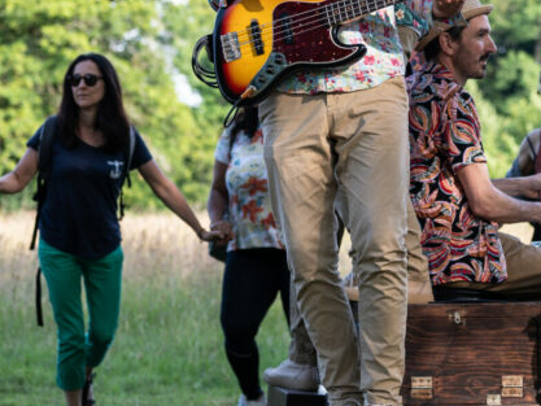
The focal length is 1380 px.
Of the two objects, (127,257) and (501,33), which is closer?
(127,257)

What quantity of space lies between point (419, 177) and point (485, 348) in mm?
713

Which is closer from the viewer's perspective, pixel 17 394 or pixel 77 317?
pixel 77 317

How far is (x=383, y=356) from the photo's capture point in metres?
4.72

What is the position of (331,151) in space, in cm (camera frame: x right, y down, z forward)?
(21, -18, 483)

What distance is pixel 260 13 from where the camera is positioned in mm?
4724

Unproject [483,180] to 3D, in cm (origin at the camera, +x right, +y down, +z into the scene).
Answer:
(82, -8, 528)

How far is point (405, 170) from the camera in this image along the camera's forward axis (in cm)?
481

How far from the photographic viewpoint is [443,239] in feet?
17.7

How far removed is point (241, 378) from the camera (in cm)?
762

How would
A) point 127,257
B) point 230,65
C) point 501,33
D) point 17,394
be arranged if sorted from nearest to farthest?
point 230,65 → point 17,394 → point 127,257 → point 501,33

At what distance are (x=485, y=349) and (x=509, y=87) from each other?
43.7 m

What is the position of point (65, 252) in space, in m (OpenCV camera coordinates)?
(-1.11, 0.26, 7.78)

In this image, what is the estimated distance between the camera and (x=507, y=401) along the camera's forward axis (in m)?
5.23

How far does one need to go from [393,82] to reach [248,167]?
2.58 meters

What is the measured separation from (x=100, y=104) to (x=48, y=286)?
1.05 metres

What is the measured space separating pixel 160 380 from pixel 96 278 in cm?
291

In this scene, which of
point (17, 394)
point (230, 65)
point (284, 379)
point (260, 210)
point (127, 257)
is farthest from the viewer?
point (127, 257)

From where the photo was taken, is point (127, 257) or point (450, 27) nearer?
point (450, 27)

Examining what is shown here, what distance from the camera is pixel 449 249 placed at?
5417 millimetres

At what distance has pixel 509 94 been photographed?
48064mm

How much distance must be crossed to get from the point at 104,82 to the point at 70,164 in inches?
19.3

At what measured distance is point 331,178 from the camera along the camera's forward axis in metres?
4.87
